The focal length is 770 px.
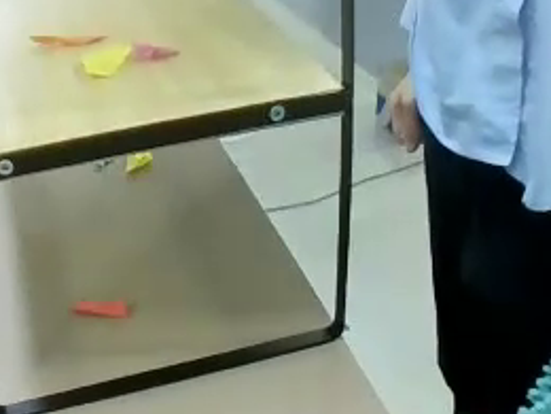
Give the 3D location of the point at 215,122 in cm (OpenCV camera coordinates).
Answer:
(-2.8, -3.9, 35.2)

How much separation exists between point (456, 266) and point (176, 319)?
0.369m

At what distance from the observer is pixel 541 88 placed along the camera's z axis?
0.548 m

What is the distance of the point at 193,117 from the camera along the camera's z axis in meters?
0.347

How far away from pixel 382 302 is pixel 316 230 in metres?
0.289

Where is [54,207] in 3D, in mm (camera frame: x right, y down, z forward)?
(-174, 0, 584)

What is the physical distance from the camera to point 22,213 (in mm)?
577

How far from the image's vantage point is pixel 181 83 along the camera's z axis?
0.378m

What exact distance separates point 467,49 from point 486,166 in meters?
0.112

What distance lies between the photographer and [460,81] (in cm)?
62.4

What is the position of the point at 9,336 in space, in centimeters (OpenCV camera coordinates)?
(-16.7, 8.2, 45.7)

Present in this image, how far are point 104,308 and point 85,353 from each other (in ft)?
0.132

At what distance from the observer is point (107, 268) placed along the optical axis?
0.517 m

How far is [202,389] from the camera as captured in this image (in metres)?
0.421

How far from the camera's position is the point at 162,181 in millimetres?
612

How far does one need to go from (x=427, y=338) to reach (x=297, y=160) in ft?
2.562

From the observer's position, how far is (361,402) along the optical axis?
0.411 m
